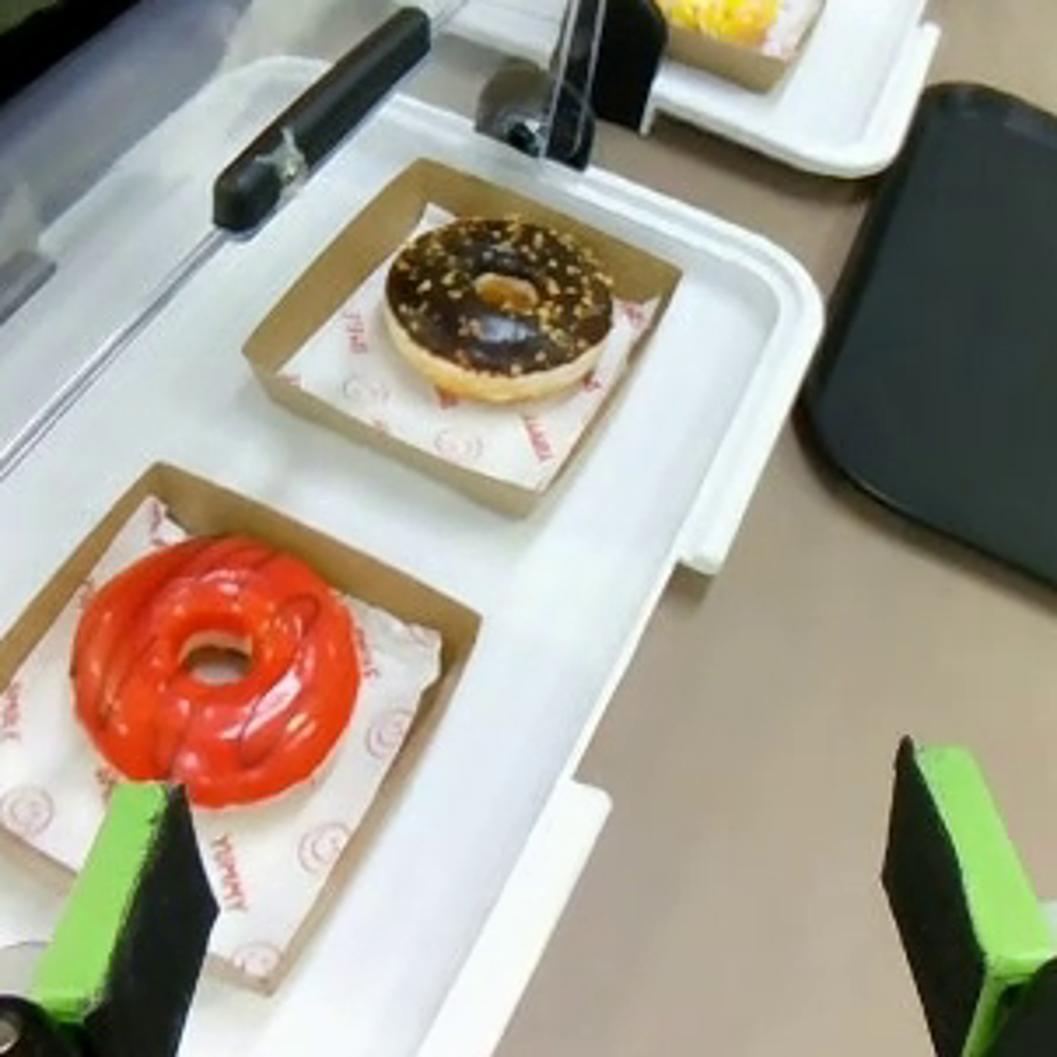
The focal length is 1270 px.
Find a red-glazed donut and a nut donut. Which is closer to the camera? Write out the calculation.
Red-glazed donut: pixel (243, 740), depth ≈ 37.1 cm
Nut donut: pixel (498, 302), depth ≈ 51.2 cm
Comparison: 37.1 < 51.2
Closer: red-glazed donut
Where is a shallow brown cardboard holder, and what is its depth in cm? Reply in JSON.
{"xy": [211, 512], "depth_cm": 43.6}
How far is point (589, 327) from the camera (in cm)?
50.8
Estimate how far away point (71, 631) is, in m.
0.407
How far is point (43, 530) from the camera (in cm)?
45.2
